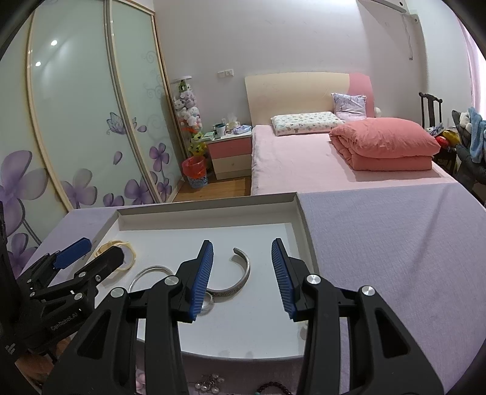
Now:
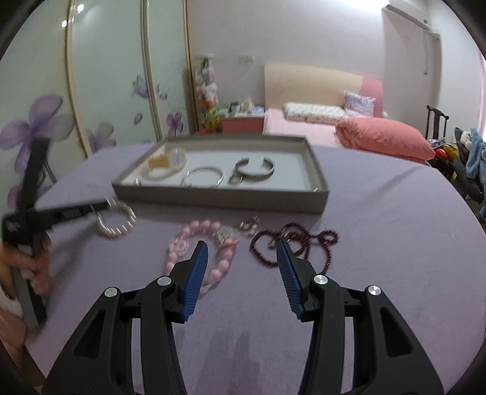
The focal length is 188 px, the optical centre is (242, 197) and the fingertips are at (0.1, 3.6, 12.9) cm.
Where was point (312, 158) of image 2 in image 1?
[305, 228]
